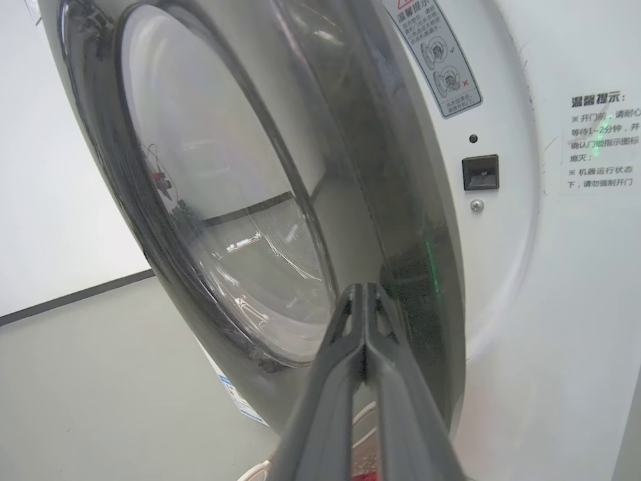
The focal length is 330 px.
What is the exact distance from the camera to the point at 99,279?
71.12 inches

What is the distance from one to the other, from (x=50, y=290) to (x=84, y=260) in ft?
0.72

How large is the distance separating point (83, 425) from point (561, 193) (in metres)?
1.09

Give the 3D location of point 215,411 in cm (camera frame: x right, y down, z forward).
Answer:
(-23.6, 38.3, 73.3)

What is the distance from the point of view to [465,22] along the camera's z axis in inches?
7.17

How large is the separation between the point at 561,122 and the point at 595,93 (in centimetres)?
1.9

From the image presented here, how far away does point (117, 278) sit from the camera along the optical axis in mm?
1822

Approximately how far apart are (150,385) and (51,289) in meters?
1.24

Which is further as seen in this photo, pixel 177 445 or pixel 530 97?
pixel 177 445

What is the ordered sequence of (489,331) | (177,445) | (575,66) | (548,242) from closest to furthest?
1. (575,66)
2. (548,242)
3. (489,331)
4. (177,445)

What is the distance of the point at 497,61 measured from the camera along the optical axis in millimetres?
179

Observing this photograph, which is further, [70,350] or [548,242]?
[70,350]

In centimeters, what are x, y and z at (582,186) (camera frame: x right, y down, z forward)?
(14.4, -3.0, 16.9)

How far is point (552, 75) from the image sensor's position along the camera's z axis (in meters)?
0.16

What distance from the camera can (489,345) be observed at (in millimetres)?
236

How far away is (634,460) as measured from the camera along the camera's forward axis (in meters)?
0.38

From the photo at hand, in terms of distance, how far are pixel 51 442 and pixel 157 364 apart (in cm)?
28.6

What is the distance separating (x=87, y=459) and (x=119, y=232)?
1.29 metres

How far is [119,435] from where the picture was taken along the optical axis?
0.75 m

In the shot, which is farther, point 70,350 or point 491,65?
point 70,350

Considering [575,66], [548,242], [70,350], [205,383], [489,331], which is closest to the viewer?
[575,66]

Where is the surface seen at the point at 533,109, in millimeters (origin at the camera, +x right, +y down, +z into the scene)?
(117, -73, 175)

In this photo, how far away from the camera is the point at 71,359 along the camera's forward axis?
1.17 metres
